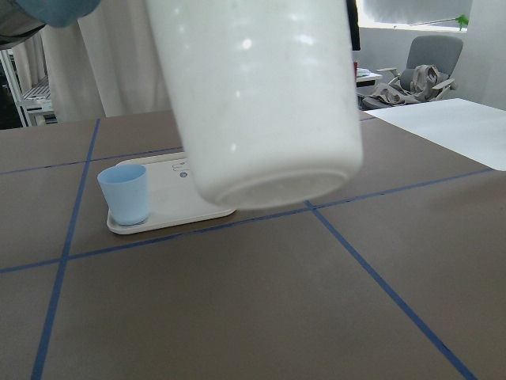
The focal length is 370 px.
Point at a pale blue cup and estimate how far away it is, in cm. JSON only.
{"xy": [123, 182], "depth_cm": 56.1}
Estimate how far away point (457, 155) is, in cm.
80.3
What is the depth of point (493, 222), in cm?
56.8
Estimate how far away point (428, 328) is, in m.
0.39
